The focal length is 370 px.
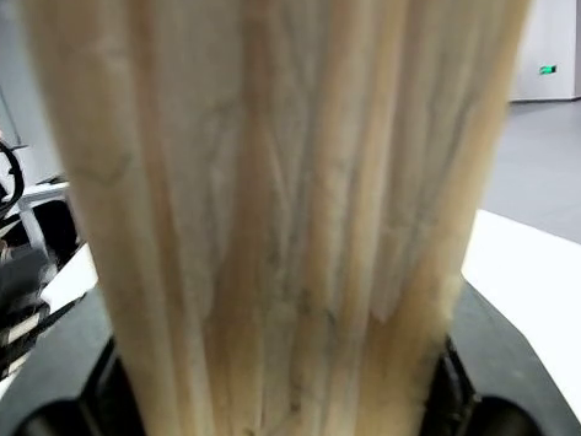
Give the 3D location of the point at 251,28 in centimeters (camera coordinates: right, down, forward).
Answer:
(-0.4, -2.0, 3.9)

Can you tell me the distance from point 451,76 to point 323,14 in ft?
0.053

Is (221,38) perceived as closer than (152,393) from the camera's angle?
Yes

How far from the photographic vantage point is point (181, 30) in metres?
0.038

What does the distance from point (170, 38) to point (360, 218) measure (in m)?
0.031

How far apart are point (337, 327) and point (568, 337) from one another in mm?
352

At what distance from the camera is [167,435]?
0.063m

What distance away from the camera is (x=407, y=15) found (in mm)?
40

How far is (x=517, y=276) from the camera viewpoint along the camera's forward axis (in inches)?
16.23

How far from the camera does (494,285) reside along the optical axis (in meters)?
0.406

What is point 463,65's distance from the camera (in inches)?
1.67

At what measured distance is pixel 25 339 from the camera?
0.246 m

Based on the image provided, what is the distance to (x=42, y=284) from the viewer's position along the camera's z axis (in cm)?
24.4

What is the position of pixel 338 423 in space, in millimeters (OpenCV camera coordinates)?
(8, 35, 65)

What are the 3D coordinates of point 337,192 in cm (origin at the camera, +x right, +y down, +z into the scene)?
(0.6, -0.3, 4.7)

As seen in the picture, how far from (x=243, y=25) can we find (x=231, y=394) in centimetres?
5.4

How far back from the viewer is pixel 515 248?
470 millimetres

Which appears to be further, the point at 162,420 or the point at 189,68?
the point at 162,420
